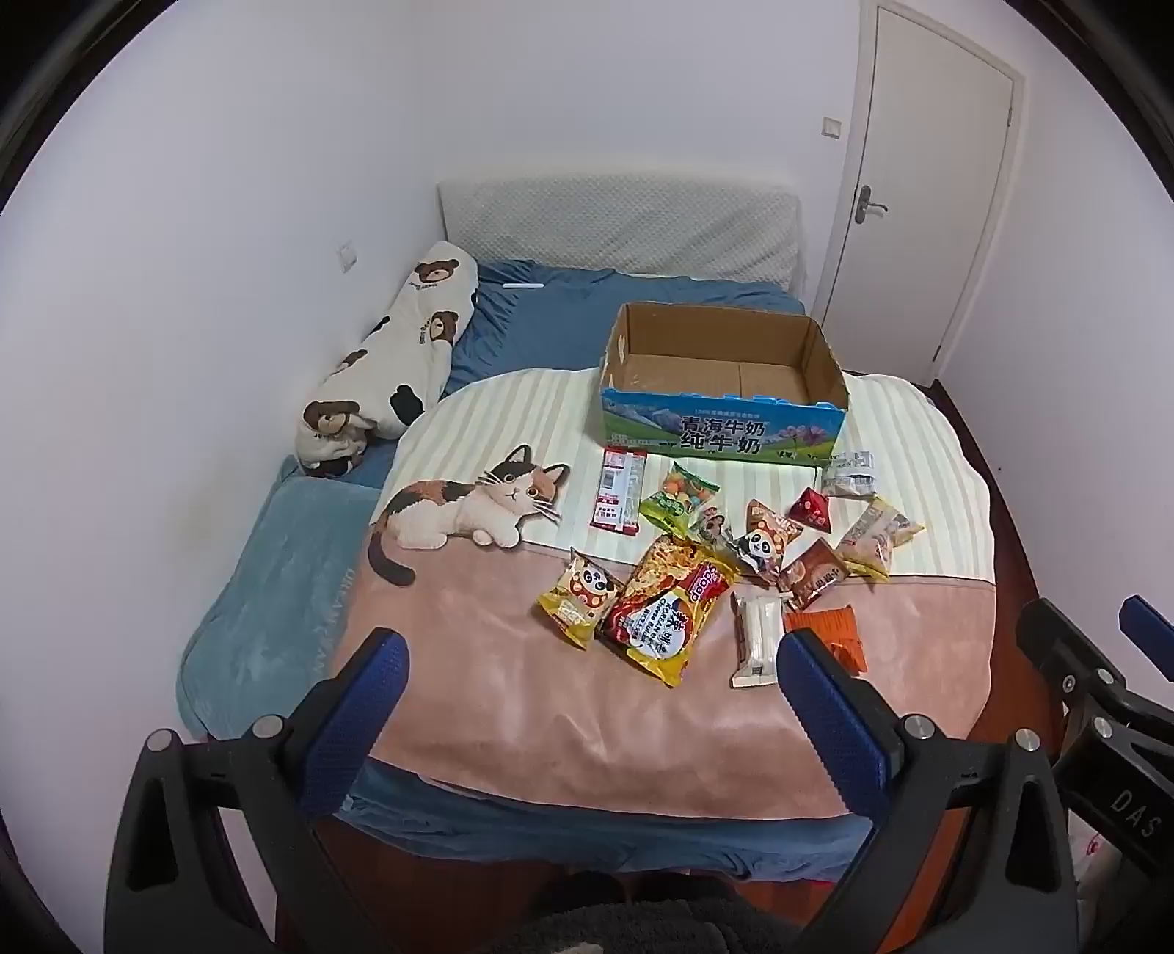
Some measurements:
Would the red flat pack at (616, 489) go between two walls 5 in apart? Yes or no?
yes
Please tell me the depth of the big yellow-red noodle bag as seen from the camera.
~19.3 in
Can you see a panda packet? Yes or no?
yes
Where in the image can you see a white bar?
(756, 640)
